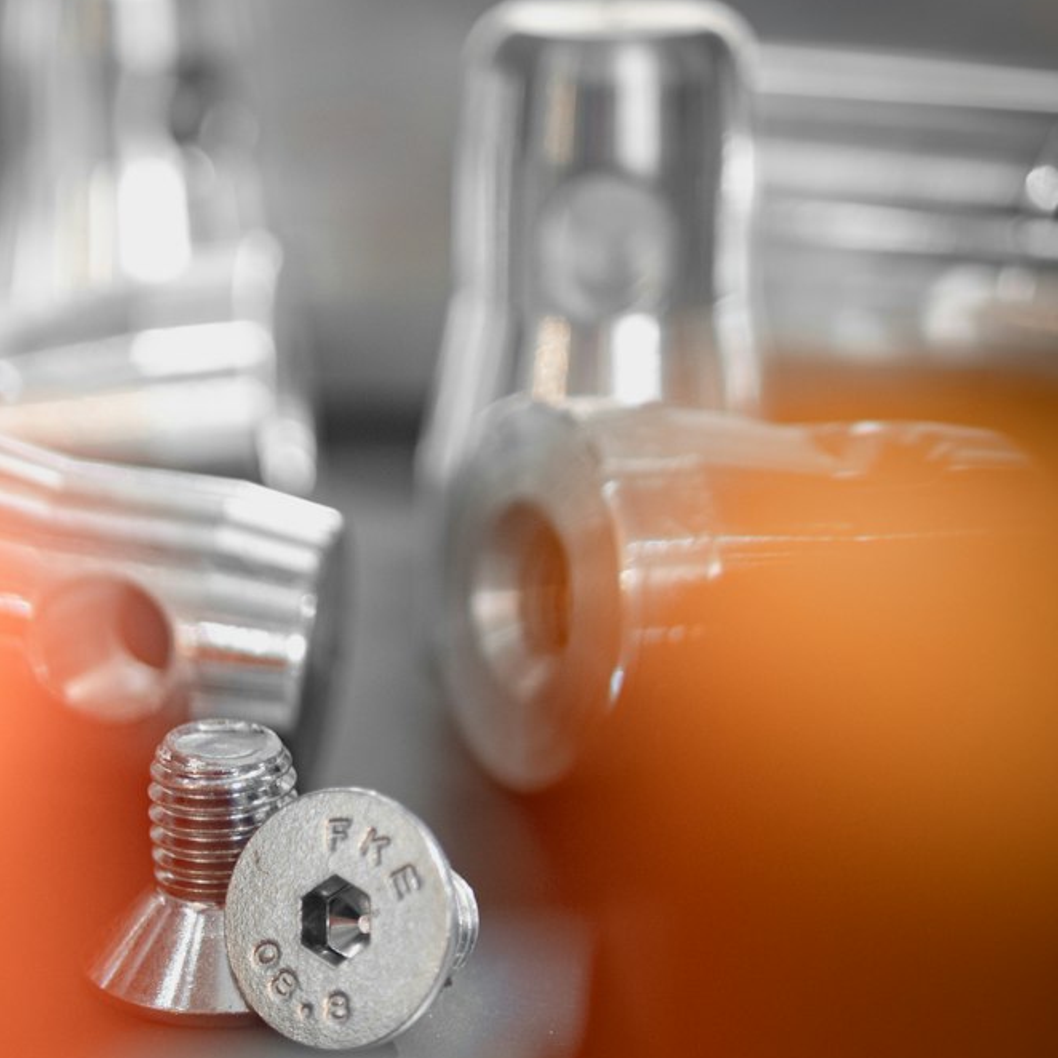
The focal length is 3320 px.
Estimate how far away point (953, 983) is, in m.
0.17
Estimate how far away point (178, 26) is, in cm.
24.9
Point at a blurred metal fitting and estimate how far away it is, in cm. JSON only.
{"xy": [141, 194], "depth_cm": 25.0}
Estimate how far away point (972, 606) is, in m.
0.18
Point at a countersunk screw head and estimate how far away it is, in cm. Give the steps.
Pixel: (346, 918)
Edges: (334, 1046), (358, 788)
Apparent size = √((358 - 334)² + (1046 - 788)²) = 259 px
Physical size ≈ 1.2 cm
Depth = focal length × physical size / apparent size = 3320 × 1.2 / 259 = 15.4 cm
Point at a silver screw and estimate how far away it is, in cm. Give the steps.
Pixel: (195, 870)
Edges: (157, 1017), (234, 723)
Apparent size = √((234 - 157)² + (1017 - 723)²) = 304 px
Physical size ≈ 1.5 cm
Depth = focal length × physical size / apparent size = 3320 × 1.5 / 304 = 16.4 cm
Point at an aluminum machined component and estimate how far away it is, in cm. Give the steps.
Pixel: (656, 547)
Edges: (443, 633), (988, 432)
Apparent size = √((988 - 443)² + (633 - 432)²) = 581 px
Physical size ≈ 3.2 cm
Depth = focal length × physical size / apparent size = 3320 × 3.2 / 581 = 18.3 cm
